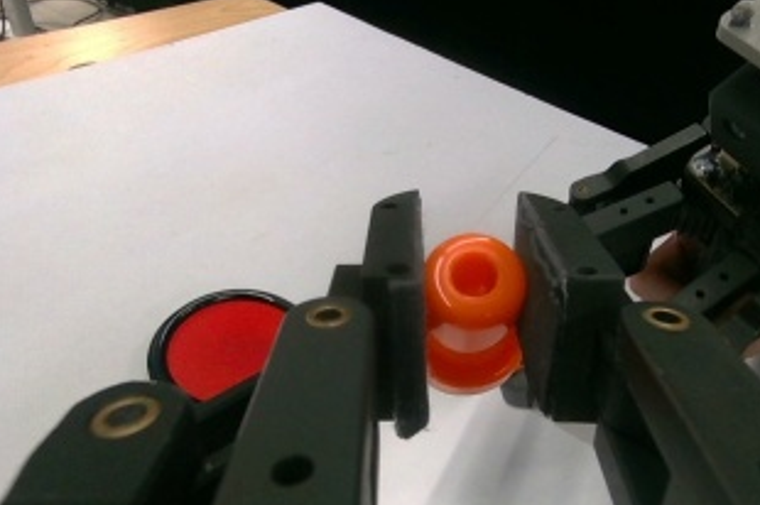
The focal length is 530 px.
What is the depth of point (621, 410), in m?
0.079
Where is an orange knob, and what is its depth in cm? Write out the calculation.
Position in the image: (471, 268)
Edges: (474, 236), (478, 390)
Apparent size = √((478 − 474)² + (390 − 236)²) = 154 px
Real size ≈ 3.1 cm
Depth = focal length × real size / apparent size = 530 × 3.1 / 154 = 10.7 cm
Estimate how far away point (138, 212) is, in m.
0.281
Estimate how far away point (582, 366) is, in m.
0.086
